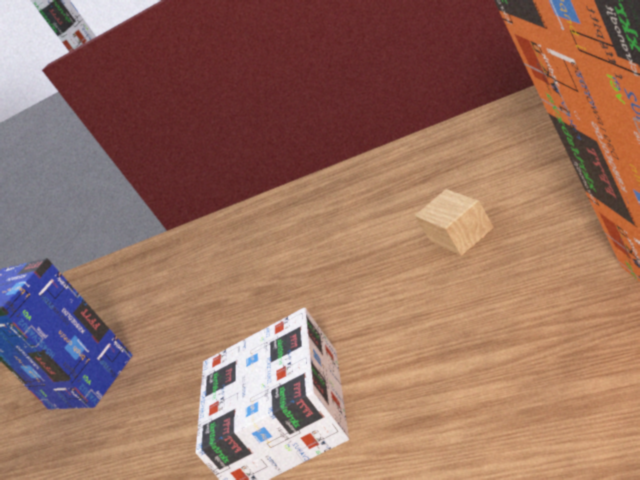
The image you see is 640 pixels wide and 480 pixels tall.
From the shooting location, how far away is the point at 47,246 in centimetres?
340.7

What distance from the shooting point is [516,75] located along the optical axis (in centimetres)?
107.3

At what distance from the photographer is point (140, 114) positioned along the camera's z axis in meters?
1.232

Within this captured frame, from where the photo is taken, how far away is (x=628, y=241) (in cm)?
50.6

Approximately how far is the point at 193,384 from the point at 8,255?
311.2cm

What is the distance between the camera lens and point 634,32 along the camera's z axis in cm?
32.8

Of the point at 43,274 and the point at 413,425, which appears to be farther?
the point at 43,274

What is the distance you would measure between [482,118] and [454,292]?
25.9 centimetres

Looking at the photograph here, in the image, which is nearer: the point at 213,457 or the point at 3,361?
the point at 213,457

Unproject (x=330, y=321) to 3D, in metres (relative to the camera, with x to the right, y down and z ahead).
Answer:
(0.009, 0.066, 0.691)

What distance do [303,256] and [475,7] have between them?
42.6 centimetres

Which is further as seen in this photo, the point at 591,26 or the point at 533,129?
the point at 533,129

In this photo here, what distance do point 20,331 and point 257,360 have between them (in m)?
0.255

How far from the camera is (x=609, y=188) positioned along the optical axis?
1.568 ft

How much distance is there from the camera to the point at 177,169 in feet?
4.194

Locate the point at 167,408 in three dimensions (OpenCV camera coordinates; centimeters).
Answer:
(-12.9, 14.2, 72.0)

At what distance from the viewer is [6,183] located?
15.418 ft

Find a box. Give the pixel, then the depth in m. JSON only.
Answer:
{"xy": [271, 402], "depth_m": 0.560}
